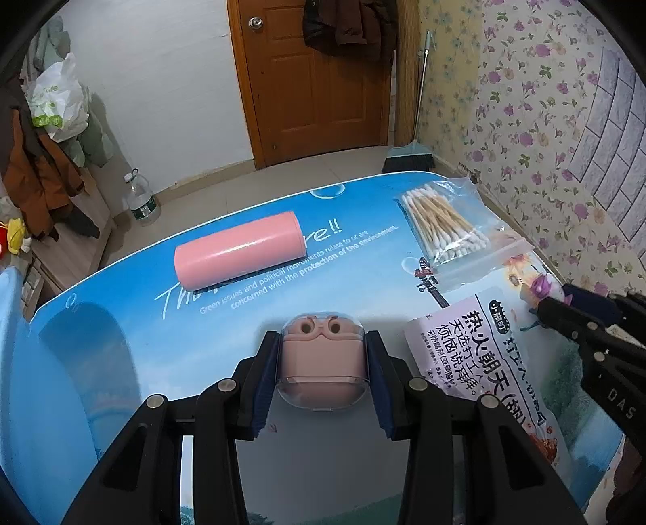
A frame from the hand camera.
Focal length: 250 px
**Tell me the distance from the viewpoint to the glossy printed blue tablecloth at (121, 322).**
0.144 m.

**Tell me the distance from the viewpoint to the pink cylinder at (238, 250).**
0.149 m.

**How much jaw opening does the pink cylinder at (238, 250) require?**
0.033 m.

